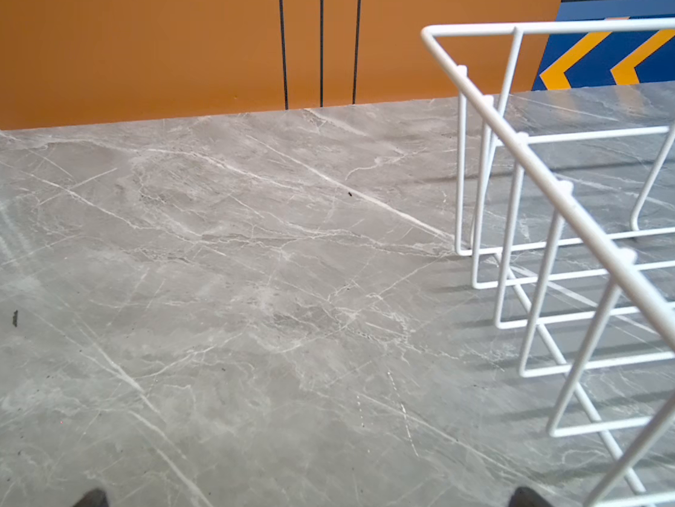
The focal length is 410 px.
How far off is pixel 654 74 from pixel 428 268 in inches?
17.12

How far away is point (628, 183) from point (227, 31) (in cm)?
36.0

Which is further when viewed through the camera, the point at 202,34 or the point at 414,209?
the point at 202,34

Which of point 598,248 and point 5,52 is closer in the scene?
point 598,248

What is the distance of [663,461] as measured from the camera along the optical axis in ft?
0.588

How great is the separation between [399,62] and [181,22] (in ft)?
0.708

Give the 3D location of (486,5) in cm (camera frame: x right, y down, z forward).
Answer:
(14.3, -22.4, 42.2)

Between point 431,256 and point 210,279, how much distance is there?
14.1cm

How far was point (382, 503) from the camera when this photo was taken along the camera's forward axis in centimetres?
16.2

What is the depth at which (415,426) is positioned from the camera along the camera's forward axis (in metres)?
0.185

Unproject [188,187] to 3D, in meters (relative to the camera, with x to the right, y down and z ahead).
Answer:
(-0.118, -0.048, 0.316)

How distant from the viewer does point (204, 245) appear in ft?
0.880

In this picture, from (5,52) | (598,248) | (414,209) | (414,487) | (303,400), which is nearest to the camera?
(598,248)

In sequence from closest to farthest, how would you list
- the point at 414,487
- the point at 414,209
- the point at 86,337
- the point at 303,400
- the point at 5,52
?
the point at 414,487
the point at 303,400
the point at 86,337
the point at 414,209
the point at 5,52

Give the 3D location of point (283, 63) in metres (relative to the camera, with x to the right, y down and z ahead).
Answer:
(-0.056, -0.176, 0.415)

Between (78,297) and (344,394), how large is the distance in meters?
0.167

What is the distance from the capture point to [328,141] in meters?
0.369

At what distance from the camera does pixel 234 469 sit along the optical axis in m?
0.168

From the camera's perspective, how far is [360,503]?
0.161 meters

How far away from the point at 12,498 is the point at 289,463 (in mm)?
116

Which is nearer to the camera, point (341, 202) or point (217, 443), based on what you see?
point (217, 443)

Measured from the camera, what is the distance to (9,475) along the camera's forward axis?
161 mm

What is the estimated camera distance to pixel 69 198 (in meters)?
0.303
